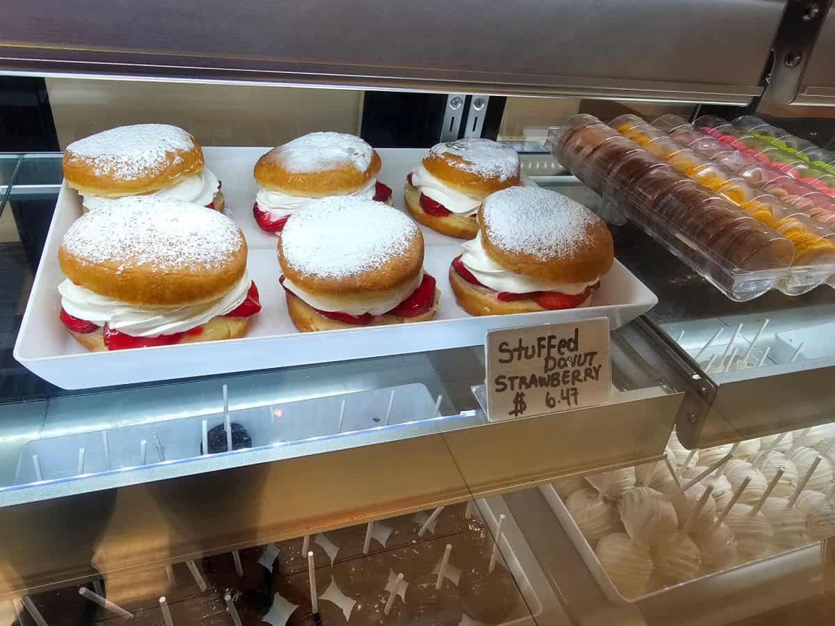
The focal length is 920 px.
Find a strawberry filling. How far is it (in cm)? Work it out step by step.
Pixel: (401, 309)
Opposite edges: (289, 292), (433, 299)
Span in pixels = √((433 − 289)² + (299 − 292)²) = 144 px
Actual span ≈ 8.7 cm
Distance from the camera = focal length × actual span / span in pixels = 920 × 8.7 / 144 = 55.6 cm
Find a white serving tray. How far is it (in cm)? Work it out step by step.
Pixel: (275, 318)
Opposite edges: (24, 318), (646, 288)
Span in pixels = √((646 − 24)² + (318 − 288)²) = 623 px
Actual span ≈ 35.5 cm
Distance from the camera = focal length × actual span / span in pixels = 920 × 35.5 / 623 = 52.4 cm
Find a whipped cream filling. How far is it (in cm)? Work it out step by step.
Pixel: (146, 314)
Opposite edges: (64, 309), (243, 300)
Span in pixels = √((243 − 64)² + (309 − 300)²) = 179 px
Actual span ≈ 9.6 cm
Distance from the camera = focal length × actual span / span in pixels = 920 × 9.6 / 179 = 49.3 cm
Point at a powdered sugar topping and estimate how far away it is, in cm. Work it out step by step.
Pixel: (154, 236)
Opposite edges: (64, 234), (243, 238)
Span in pixels = √((243 − 64)² + (238 − 234)²) = 179 px
Actual span ≈ 9.8 cm
Distance from the camera = focal length × actual span / span in pixels = 920 × 9.8 / 179 = 50.4 cm
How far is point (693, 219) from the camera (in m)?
0.62
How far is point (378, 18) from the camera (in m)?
0.41
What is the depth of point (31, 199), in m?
0.59
